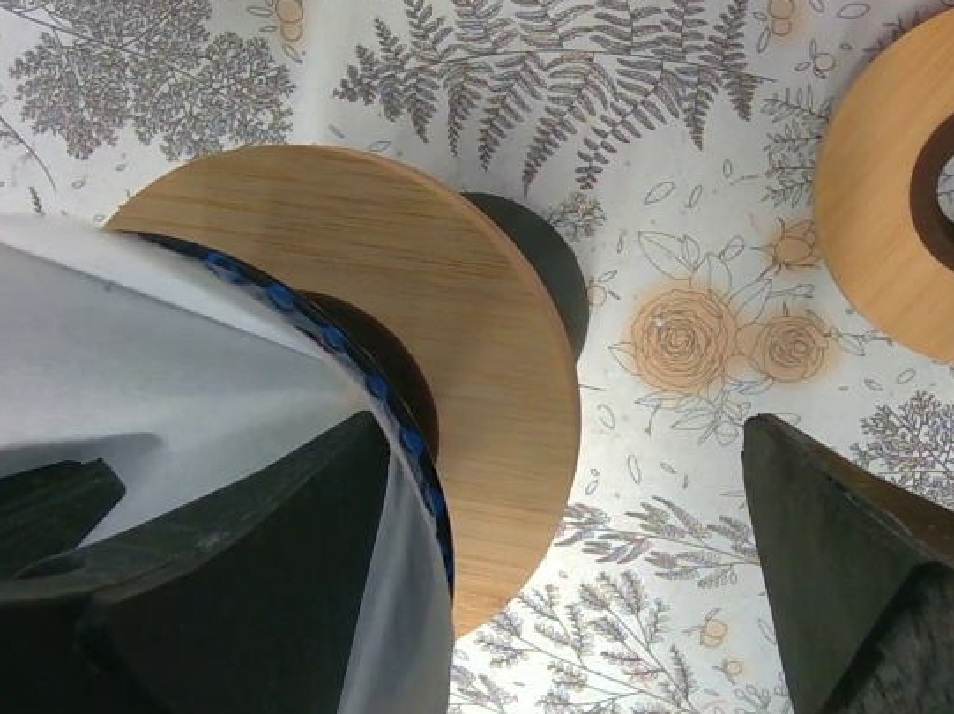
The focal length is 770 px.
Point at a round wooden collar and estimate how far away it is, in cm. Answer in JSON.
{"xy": [325, 214], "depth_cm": 15.4}
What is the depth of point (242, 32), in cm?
29.1
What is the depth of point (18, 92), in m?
0.309
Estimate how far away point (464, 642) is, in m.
0.343
